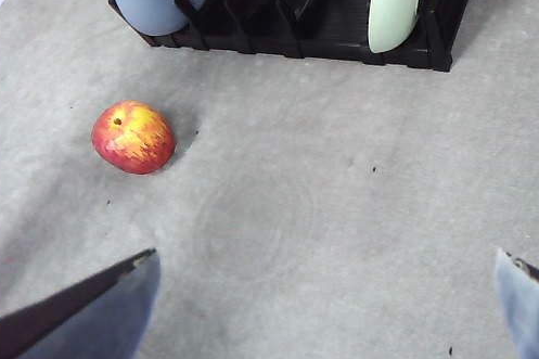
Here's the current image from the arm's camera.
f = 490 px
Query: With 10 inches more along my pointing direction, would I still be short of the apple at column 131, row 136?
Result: Yes.
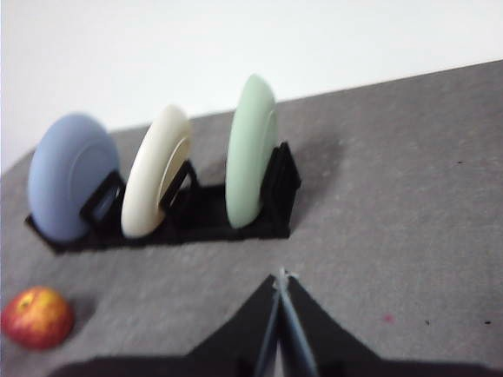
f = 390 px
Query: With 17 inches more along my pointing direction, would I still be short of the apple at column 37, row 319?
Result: No.
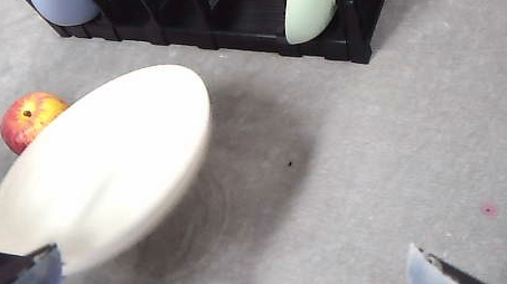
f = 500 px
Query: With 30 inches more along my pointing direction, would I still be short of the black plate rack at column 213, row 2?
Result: No.
